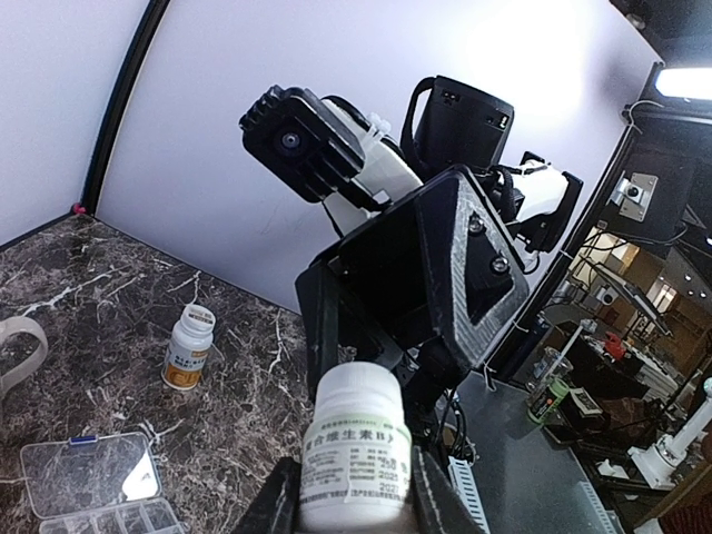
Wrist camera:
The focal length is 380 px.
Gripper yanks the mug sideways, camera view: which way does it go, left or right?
right
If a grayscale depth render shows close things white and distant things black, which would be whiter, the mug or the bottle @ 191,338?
the mug
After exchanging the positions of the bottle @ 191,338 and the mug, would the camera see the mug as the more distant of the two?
yes
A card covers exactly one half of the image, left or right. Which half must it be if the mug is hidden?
left
